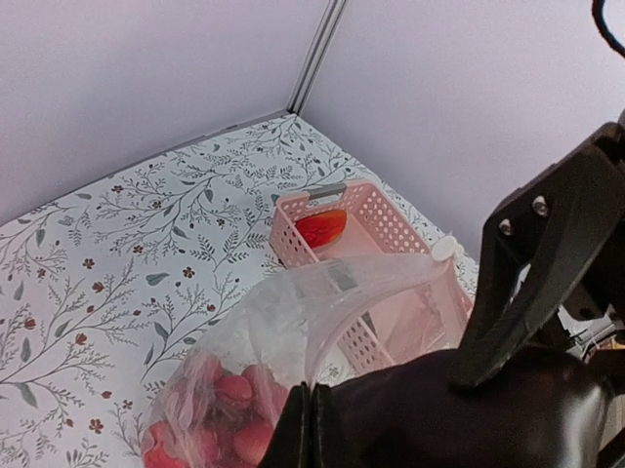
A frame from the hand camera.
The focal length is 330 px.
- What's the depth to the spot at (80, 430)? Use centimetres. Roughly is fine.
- Its depth is about 25 cm.
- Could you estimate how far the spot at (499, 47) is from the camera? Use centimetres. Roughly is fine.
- The camera is 52 cm from the spot at (499, 47).
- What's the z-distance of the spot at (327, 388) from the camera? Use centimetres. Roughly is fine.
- Looks like 9 cm.
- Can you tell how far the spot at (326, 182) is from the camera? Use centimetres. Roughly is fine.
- That's 67 cm.
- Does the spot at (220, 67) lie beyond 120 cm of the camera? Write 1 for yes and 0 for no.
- 0
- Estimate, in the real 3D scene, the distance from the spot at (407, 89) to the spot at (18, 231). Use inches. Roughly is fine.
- 31 in or so.
